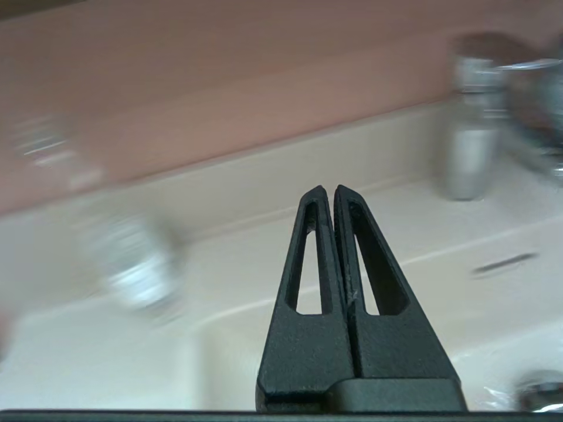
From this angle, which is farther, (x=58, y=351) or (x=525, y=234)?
(x=58, y=351)

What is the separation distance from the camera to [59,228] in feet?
1.359

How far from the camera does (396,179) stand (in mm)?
436

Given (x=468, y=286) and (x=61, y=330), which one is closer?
(x=468, y=286)

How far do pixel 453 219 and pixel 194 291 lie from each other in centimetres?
27.5

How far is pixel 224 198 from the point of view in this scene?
0.425 metres

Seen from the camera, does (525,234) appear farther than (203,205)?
No

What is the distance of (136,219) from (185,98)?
0.406 feet

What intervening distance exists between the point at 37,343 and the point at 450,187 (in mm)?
511

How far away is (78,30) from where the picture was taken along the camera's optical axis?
1.028ft

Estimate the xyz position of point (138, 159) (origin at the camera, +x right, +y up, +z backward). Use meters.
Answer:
(-0.147, 0.053, -0.394)

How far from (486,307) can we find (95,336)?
0.437 meters

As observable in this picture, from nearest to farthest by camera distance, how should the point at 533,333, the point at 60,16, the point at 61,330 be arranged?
the point at 60,16
the point at 533,333
the point at 61,330

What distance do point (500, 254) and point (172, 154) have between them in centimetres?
34.4

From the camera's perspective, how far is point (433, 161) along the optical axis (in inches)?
16.89

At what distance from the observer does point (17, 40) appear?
0.309 m

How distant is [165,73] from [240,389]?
0.291m

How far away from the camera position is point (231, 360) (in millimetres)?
344

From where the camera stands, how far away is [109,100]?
35.1 cm

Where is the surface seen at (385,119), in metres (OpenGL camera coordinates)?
(0.110, 0.097, -0.397)

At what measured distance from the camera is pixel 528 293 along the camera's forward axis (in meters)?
0.374

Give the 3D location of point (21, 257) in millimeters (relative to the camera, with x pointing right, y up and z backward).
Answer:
(-289, -52, -428)

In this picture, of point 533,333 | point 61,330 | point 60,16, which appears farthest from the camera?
point 61,330
